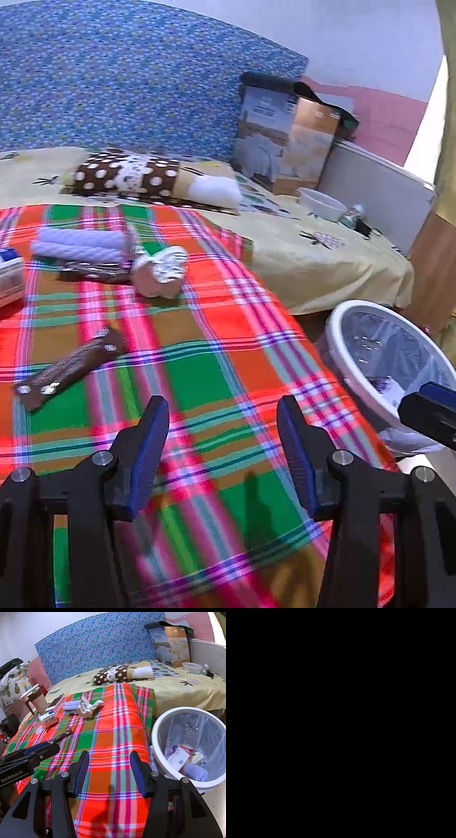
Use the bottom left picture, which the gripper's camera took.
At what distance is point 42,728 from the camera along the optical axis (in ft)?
1.199

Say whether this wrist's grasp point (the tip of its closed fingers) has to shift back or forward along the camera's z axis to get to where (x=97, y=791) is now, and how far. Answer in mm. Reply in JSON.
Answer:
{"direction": "forward", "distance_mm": 32}

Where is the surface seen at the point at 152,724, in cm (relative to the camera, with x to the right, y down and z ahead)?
(19.2, -0.4, 50.1)

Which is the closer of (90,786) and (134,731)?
(90,786)

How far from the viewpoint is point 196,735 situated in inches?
11.10

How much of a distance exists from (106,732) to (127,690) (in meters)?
0.266

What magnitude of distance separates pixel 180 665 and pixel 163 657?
0.799 ft

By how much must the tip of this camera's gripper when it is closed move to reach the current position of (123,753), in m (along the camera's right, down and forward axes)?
(0.027, 0.017, 0.085)

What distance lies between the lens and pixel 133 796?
5.60 inches

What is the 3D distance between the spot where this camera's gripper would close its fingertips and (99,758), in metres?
0.094

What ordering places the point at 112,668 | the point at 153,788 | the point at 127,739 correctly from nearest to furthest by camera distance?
the point at 153,788 < the point at 127,739 < the point at 112,668

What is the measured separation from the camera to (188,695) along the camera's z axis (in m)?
0.520

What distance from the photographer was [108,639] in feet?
3.542

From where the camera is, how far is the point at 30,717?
51.3 centimetres

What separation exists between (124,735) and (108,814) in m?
0.171

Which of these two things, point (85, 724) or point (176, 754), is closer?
point (176, 754)

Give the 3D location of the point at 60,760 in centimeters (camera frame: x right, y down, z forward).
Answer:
(-12.9, 8.7, 23.1)

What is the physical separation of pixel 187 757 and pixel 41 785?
24.4cm

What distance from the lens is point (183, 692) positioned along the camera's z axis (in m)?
0.525

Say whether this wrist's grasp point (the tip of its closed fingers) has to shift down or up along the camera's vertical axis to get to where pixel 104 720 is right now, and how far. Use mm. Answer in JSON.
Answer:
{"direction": "up", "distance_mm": 54}

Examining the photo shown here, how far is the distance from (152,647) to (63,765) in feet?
5.326

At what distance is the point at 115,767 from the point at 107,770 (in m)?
0.016

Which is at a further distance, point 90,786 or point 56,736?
point 56,736

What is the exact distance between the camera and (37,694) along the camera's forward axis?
448 mm

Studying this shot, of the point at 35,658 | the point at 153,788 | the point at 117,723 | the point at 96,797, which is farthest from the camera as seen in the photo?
the point at 35,658

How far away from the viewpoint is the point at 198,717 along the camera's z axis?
25.9 centimetres

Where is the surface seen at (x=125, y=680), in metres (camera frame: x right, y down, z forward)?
(0.100, -0.342, 0.767)
